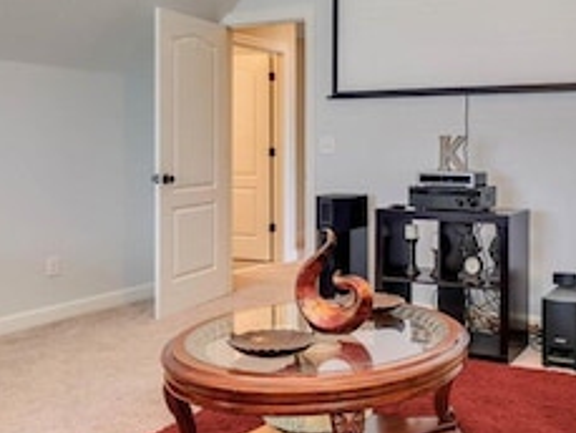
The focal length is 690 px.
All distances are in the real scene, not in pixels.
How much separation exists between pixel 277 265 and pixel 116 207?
1848mm

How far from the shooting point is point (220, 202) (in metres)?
5.13

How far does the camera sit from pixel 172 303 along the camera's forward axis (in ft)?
15.4

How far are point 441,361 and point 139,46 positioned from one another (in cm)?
364

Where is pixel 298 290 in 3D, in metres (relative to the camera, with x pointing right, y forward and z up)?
(0.06, 2.41, -0.24)

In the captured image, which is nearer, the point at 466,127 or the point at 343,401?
the point at 343,401

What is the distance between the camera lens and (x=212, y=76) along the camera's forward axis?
496cm

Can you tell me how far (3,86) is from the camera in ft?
14.9

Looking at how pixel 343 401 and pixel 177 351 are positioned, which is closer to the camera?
pixel 343 401

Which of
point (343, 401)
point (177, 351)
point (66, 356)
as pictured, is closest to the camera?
point (343, 401)

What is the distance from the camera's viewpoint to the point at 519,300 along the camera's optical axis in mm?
3786

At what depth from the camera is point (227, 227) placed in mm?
5194

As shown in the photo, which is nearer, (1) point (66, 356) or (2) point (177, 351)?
(2) point (177, 351)

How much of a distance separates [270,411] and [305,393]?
11 centimetres

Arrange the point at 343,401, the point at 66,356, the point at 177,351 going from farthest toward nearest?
1. the point at 66,356
2. the point at 177,351
3. the point at 343,401

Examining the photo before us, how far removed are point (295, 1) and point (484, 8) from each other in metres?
1.41

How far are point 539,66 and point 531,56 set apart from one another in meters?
0.08

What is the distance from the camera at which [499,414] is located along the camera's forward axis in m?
2.72

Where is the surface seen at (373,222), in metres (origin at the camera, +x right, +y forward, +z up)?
(0.57, 4.38, -0.03)

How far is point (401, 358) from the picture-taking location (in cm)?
208

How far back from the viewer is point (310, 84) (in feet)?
15.4

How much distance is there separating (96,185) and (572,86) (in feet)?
10.6

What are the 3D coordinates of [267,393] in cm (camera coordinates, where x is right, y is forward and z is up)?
(-3, 194, -46)
